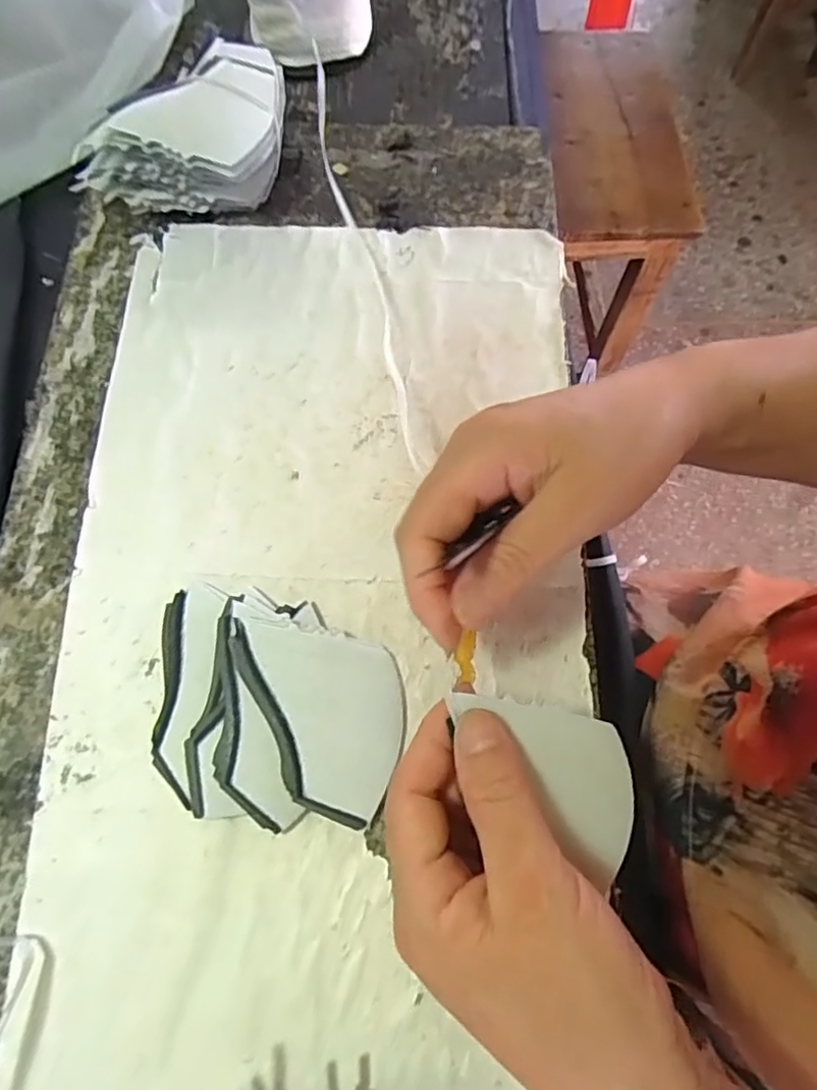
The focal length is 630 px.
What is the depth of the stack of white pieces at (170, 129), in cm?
37.7
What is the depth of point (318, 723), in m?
0.274
